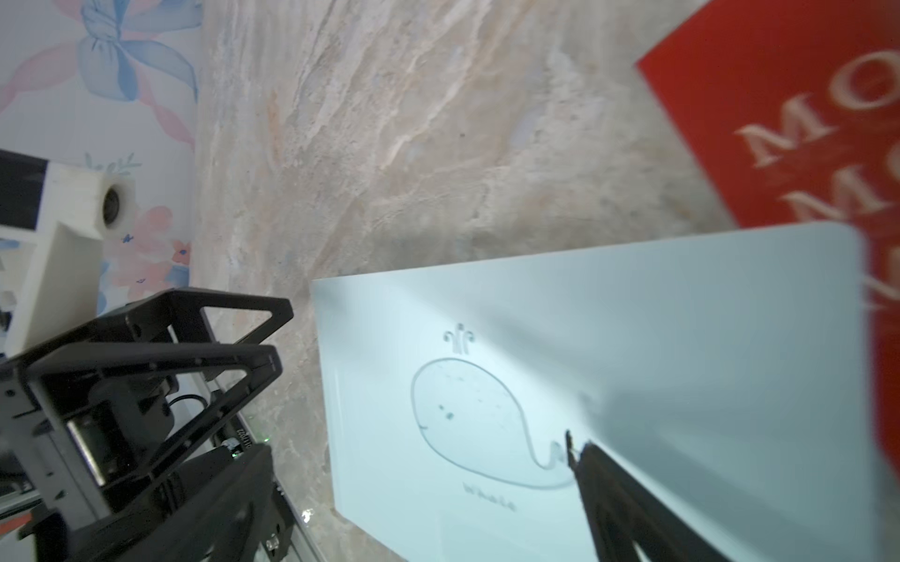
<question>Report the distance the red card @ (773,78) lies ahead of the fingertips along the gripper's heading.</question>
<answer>4.6cm</answer>
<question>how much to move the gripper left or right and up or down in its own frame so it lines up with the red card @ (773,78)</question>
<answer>10.0cm to the right, 9.6cm up</answer>
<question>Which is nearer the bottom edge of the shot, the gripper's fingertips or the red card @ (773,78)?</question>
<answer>the gripper's fingertips</answer>
